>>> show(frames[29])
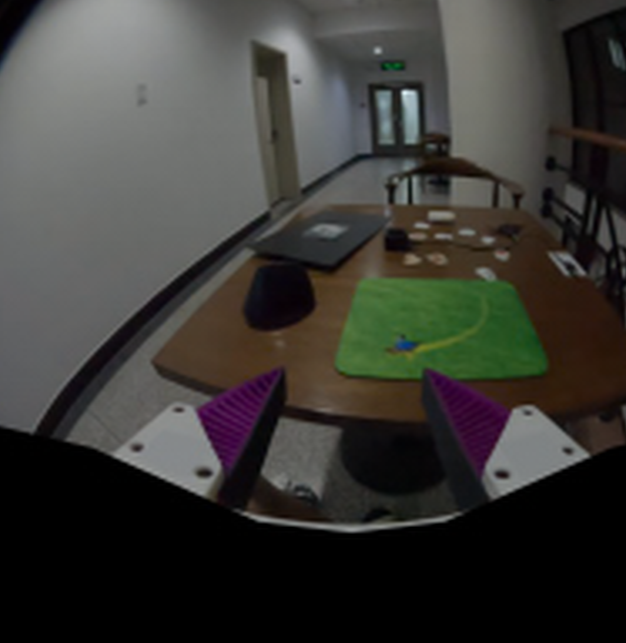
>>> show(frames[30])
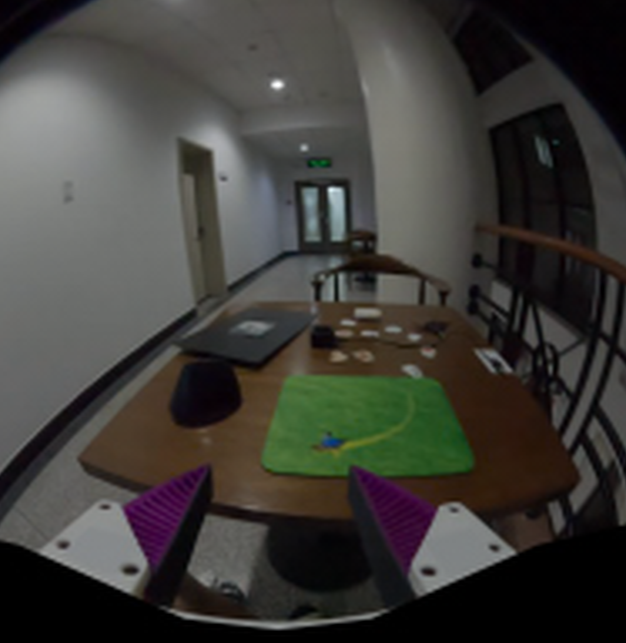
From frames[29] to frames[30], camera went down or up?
up
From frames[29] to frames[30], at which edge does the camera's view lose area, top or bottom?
bottom
